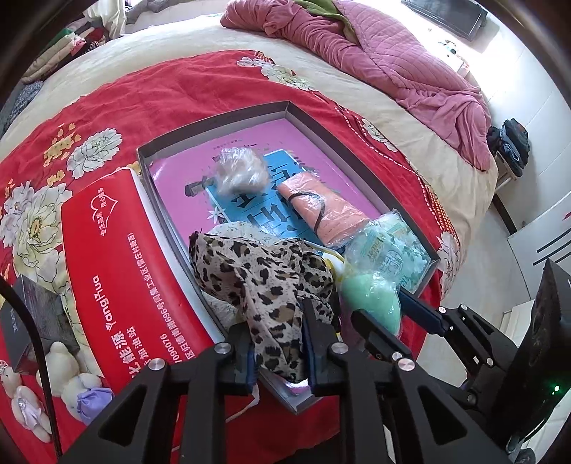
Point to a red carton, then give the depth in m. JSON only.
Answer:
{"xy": [118, 250], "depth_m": 0.100}

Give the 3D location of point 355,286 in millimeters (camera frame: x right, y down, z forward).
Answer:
(55, 28, 160)

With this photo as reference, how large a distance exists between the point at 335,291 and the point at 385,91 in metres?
0.632

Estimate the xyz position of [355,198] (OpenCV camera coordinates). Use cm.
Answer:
(8.9, -6.2, 25.5)

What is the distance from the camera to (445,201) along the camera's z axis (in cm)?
30.1

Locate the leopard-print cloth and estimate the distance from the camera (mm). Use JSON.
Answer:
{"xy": [264, 282], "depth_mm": 88}

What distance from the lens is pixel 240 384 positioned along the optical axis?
0.213 ft

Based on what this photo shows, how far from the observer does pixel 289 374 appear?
0.075m

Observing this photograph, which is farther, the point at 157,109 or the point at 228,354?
the point at 157,109

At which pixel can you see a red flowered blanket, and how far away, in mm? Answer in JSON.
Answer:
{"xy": [150, 93], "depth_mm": 279}

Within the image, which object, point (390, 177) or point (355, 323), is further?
point (390, 177)

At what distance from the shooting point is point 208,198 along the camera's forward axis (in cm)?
21.4

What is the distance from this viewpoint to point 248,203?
22.0cm

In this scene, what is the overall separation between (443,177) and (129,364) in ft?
1.719

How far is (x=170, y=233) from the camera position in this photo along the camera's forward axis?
18.4 cm

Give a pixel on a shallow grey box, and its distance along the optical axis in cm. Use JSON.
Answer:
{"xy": [321, 129], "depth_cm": 26.0}

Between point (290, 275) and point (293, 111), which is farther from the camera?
point (293, 111)

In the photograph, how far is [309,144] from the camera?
0.277 m

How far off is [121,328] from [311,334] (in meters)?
0.095

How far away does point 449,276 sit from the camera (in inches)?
10.40

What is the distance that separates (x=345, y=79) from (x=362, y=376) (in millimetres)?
660
